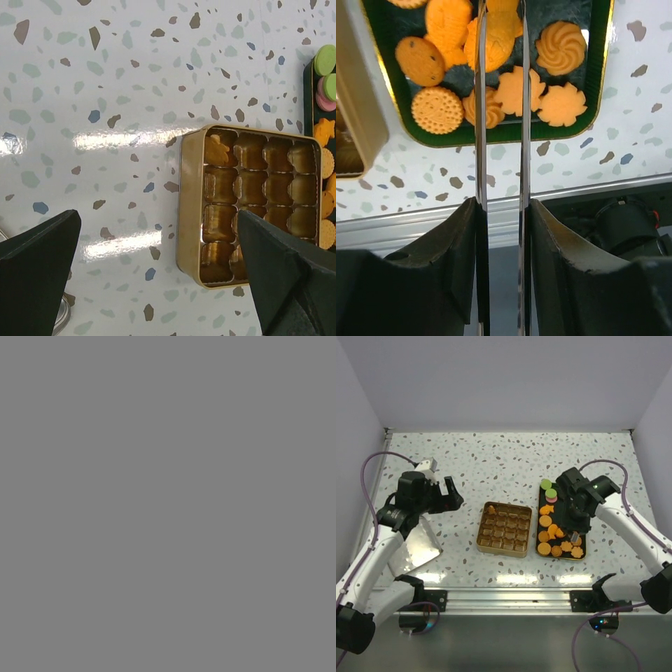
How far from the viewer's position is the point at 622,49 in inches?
9.38

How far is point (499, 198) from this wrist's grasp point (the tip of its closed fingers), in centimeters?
19.7

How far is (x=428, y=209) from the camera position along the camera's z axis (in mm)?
357

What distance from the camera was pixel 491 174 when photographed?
12.63 inches

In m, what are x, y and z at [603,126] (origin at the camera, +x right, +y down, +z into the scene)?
(0.102, -0.043, 0.283)

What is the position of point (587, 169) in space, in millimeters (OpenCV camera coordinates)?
(96, 1, 317)

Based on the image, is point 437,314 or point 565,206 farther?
point 565,206

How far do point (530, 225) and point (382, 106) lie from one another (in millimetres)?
218

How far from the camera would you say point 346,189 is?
337mm

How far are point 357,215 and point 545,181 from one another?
25.1 centimetres

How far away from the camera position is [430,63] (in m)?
0.23

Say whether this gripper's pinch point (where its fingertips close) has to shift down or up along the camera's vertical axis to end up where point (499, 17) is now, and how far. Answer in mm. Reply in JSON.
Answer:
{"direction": "up", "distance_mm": 129}

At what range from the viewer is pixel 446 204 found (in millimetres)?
352

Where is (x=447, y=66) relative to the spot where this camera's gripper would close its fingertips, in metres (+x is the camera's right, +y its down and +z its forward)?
(-0.048, -0.106, 0.084)

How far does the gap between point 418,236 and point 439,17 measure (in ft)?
0.94

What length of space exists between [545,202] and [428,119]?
0.17 meters

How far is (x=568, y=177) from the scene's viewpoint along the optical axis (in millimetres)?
324

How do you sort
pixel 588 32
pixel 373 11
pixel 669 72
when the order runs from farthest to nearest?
pixel 669 72, pixel 588 32, pixel 373 11

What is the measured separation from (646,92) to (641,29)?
0.190 feet

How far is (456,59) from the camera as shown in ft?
0.75

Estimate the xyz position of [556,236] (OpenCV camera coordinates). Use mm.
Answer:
(17, 23, 91)

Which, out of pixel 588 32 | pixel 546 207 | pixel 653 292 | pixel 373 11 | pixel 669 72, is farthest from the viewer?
pixel 546 207

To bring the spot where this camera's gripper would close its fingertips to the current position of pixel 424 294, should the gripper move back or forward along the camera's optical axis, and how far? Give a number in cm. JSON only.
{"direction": "back", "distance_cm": 9.7}

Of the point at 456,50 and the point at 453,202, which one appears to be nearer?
the point at 456,50

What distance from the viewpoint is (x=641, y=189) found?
1.086ft

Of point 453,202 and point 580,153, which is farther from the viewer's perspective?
point 453,202
